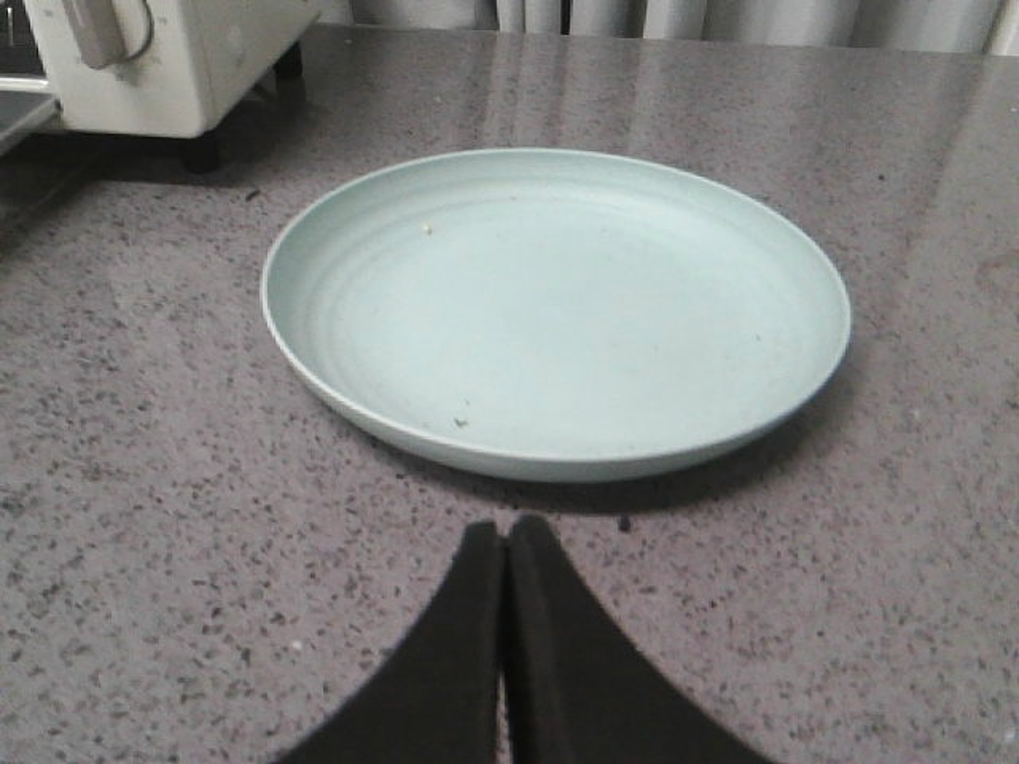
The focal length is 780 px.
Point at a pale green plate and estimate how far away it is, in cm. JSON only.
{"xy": [532, 314], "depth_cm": 29.4}
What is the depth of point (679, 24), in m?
0.599
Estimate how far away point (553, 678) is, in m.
0.073
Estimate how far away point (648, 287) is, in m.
0.311
